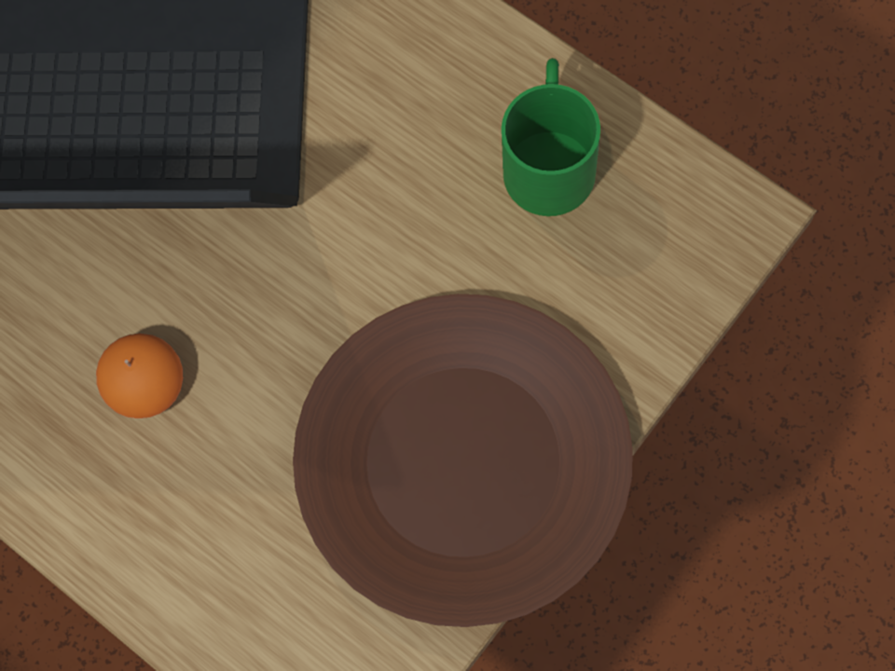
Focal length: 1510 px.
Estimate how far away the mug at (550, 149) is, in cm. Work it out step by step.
Real span ≈ 12.0 cm
Endpoints: (550, 59), (550, 215)
Apparent span = 215 − 59 = 156 px
Distance from the camera = focal length × real span ÷ apparent span = 1510 × 12.0 ÷ 156 = 116.2 cm
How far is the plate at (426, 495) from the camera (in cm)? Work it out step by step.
Real span ≈ 24.8 cm
Endpoints: (343, 579), (581, 341)
Apparent span = √((581 − 343)² + (579 − 341)²) = 337 px
Distance from the camera = focal length × real span ÷ apparent span = 1510 × 24.8 ÷ 337 = 111.1 cm
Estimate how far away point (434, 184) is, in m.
1.201
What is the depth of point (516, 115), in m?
1.149
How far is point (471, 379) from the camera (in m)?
1.148
